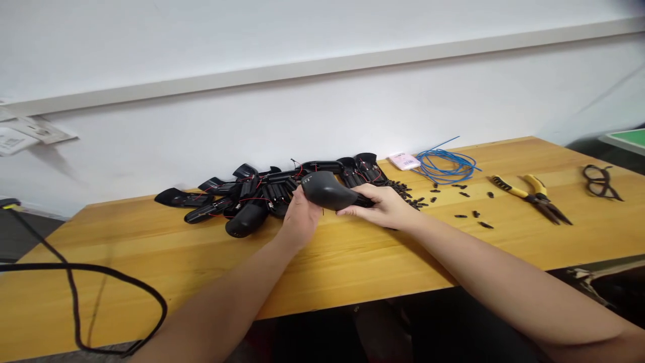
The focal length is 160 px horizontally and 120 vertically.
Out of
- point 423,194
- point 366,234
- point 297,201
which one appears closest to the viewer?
point 297,201

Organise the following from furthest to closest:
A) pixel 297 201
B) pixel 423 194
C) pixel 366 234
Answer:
pixel 423 194 > pixel 366 234 > pixel 297 201

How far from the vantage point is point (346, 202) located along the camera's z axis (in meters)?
0.237

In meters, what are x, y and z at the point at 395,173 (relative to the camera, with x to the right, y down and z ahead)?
(0.204, -0.034, 0.449)

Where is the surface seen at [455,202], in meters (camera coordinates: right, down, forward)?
(0.300, 0.059, 0.362)

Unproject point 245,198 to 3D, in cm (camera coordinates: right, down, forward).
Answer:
(-17.7, 5.1, 37.1)

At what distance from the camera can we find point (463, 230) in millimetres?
313

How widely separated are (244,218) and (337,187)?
0.222m

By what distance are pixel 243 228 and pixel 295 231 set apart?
15.4 cm

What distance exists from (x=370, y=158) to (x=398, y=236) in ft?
0.904

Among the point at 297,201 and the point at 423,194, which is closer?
the point at 297,201

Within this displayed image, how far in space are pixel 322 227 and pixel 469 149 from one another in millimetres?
539

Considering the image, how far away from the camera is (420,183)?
41.3cm

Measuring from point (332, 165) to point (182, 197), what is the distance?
0.451 meters

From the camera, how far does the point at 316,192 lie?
0.748 feet

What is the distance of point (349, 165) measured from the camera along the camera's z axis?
446 millimetres

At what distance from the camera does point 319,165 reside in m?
0.441

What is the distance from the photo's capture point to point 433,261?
0.272 metres

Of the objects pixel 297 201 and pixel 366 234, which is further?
pixel 366 234

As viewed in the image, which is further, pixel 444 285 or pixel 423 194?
pixel 423 194

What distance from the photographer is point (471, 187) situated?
389 millimetres

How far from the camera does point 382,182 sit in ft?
1.313

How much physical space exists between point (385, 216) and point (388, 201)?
0.032 metres
